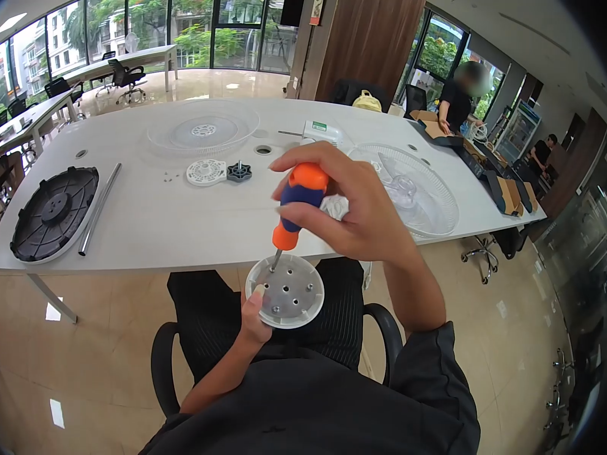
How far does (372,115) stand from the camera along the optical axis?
1.317m

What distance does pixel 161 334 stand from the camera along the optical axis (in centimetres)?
44.7

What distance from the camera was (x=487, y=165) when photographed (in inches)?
56.35

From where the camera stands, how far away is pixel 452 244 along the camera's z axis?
2009 mm

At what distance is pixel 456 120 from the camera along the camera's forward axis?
1.532 metres

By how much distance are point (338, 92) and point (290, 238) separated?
59.86 inches

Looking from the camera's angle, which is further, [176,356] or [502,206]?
[502,206]

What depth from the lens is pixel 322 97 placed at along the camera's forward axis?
2.085 m

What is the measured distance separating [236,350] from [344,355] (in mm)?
312

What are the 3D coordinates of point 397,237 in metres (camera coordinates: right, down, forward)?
(0.083, 0.009, 0.196)

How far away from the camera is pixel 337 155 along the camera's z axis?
0.514 feet

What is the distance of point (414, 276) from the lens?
237 mm

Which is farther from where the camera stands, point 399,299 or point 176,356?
point 176,356

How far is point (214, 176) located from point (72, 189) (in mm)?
533

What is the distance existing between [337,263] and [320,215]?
0.540 meters

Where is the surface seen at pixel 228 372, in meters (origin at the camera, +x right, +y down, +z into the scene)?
(-0.114, 0.231, 0.304)

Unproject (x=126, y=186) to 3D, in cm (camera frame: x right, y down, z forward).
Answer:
(-53.3, -12.6, 54.9)

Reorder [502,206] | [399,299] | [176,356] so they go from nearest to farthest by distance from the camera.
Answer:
[399,299] < [176,356] < [502,206]

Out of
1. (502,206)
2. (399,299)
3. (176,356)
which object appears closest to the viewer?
(399,299)

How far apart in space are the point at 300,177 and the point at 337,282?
0.522 metres

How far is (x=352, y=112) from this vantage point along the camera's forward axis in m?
1.304

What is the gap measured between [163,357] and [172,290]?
0.734 feet
